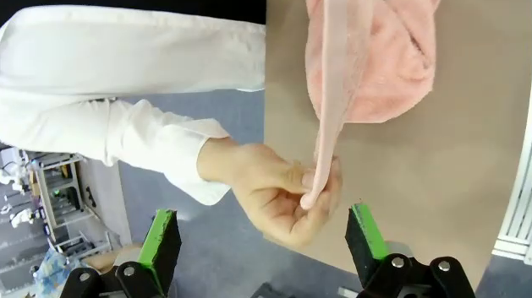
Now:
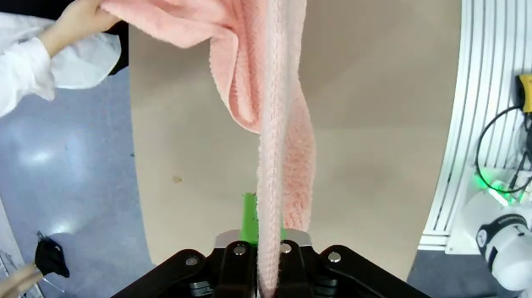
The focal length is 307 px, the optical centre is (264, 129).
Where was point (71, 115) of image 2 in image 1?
[202, 113]
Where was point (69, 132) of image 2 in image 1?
hidden
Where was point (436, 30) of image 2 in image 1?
[513, 41]
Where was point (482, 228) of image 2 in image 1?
out of view
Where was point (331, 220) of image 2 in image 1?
[421, 209]
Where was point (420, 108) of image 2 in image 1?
[501, 111]
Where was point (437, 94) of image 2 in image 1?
[515, 98]
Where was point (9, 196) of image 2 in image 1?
[130, 181]
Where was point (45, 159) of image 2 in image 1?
hidden
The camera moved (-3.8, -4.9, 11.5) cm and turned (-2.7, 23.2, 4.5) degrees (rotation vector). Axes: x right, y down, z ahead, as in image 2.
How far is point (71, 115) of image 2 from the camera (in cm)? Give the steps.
Match in image 1: (202, 113)
Lens distortion: too large to triangulate
Estimated depth ≈ 171.8 cm
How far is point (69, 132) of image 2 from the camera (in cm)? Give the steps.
Match in image 1: hidden, so can't triangulate
Estimated depth ≈ 175.9 cm
